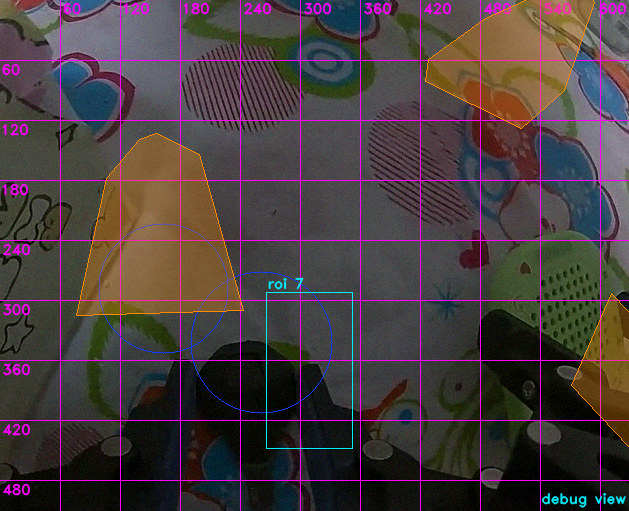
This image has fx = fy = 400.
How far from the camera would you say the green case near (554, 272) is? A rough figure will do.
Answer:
Approximately 0.13 m.
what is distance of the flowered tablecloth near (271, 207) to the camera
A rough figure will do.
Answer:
Approximately 0.13 m.
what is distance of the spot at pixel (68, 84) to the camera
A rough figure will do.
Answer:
Approximately 0.14 m.
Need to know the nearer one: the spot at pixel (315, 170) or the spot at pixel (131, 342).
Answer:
The spot at pixel (131, 342).
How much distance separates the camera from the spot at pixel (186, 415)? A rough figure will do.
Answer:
Approximately 0.09 m.
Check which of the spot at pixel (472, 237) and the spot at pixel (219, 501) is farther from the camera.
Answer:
The spot at pixel (472, 237).
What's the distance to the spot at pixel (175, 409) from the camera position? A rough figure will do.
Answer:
Approximately 0.09 m.
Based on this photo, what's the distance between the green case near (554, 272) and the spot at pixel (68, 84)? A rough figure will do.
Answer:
Approximately 0.21 m.
